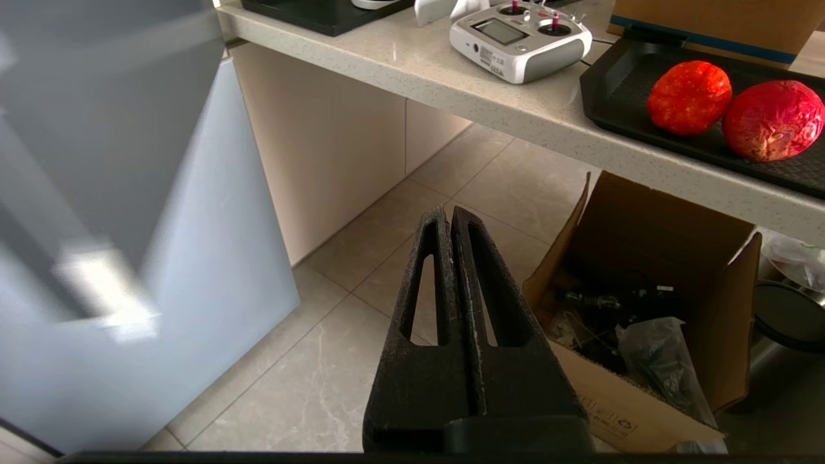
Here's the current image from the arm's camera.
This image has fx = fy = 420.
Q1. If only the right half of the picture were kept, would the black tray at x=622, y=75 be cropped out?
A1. no

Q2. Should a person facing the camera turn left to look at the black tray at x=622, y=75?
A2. yes

